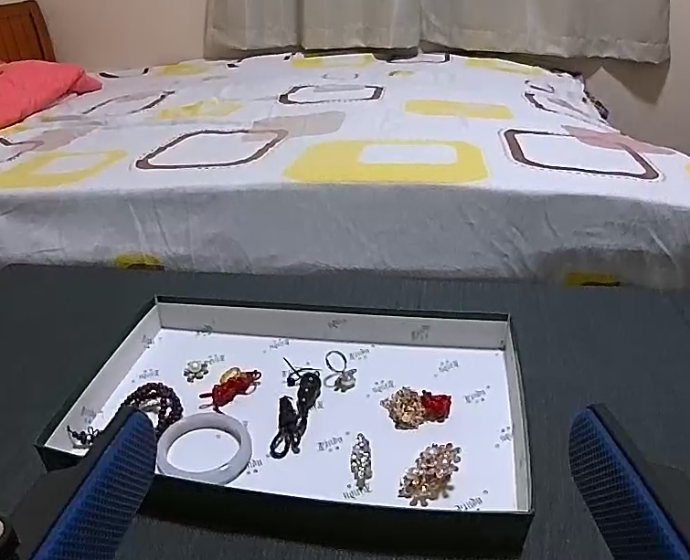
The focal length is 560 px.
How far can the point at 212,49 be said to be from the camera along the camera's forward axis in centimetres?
200.4

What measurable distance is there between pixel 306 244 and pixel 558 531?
1.487 feet

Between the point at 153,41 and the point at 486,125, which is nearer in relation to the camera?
the point at 486,125

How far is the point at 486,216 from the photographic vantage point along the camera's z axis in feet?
2.067

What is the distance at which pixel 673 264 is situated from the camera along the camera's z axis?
1.990ft

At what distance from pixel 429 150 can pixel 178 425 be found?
0.534m

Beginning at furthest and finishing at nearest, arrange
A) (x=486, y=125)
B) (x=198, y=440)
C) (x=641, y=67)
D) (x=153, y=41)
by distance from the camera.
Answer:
(x=153, y=41) > (x=641, y=67) > (x=486, y=125) > (x=198, y=440)

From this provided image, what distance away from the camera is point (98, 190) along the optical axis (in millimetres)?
730

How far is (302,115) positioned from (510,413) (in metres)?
0.786

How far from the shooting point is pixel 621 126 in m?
1.884

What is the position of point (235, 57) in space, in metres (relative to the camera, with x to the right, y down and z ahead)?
(-0.418, -0.836, 1.979)

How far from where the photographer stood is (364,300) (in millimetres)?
606

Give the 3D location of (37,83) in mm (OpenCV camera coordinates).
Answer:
(-938, -586, 1454)

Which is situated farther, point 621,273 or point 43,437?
point 621,273

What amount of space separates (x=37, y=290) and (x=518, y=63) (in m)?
1.693

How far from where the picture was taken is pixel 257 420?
16.29 inches

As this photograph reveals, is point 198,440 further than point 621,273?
No

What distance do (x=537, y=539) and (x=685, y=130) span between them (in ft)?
6.857

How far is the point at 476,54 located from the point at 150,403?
1.781 m

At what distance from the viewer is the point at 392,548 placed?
0.309 meters

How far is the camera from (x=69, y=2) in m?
1.978

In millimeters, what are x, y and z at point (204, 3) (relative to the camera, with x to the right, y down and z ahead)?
(-548, -1056, 1929)

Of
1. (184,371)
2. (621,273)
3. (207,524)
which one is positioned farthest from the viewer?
(621,273)
